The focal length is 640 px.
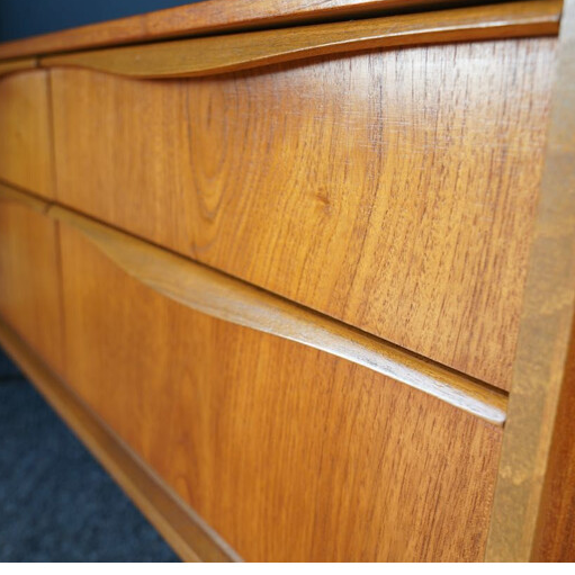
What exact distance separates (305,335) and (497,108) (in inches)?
5.5

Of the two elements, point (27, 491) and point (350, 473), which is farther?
point (27, 491)

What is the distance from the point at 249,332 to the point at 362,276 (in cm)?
9

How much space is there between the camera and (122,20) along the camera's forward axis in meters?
0.38

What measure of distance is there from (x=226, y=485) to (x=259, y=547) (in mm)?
40

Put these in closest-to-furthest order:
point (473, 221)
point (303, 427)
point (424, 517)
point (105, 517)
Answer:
point (473, 221) < point (424, 517) < point (303, 427) < point (105, 517)

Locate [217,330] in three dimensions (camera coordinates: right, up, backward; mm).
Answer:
(-40, -24, -362)

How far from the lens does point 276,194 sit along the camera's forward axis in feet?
1.00

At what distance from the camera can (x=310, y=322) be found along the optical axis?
1.01 feet

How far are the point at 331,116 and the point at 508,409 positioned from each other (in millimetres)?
133

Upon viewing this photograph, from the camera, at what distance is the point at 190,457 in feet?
1.39

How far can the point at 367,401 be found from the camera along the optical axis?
281 millimetres

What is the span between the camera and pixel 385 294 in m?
0.26

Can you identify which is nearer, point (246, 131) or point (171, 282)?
point (246, 131)

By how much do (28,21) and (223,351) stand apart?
1.16m

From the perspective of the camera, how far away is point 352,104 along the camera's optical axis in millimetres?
256

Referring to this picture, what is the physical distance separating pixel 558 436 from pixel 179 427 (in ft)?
0.86

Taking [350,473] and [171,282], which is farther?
[171,282]

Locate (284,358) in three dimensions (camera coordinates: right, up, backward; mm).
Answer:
(-2, -35, -322)

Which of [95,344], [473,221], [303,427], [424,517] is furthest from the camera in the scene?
[95,344]

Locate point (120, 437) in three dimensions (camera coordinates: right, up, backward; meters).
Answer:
(-0.14, -0.12, -0.51)

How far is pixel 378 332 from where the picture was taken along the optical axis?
271 mm

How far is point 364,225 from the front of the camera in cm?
26
